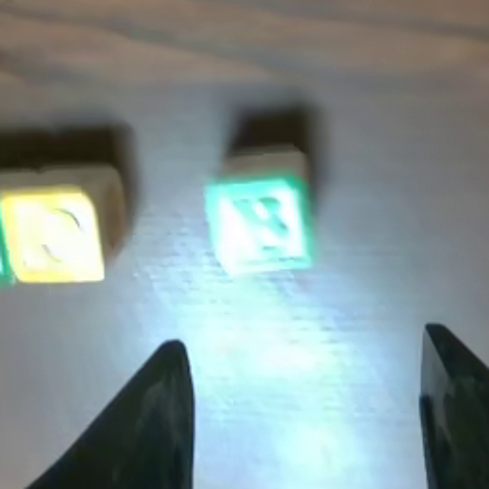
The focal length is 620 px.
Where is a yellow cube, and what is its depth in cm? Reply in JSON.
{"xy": [52, 220], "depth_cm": 19.4}
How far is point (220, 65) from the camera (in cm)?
20.8
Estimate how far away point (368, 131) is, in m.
0.211
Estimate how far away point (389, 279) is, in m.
0.225
